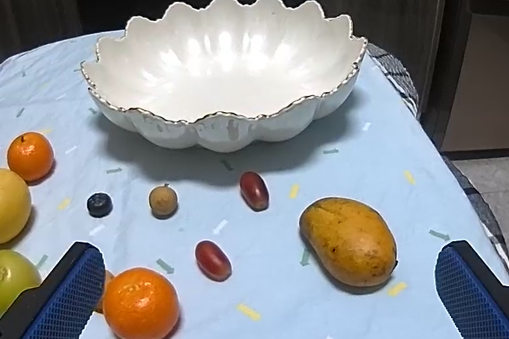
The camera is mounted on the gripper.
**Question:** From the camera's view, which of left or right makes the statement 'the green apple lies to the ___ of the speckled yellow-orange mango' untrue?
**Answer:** right

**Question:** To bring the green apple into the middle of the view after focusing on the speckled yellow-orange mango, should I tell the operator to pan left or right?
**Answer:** left

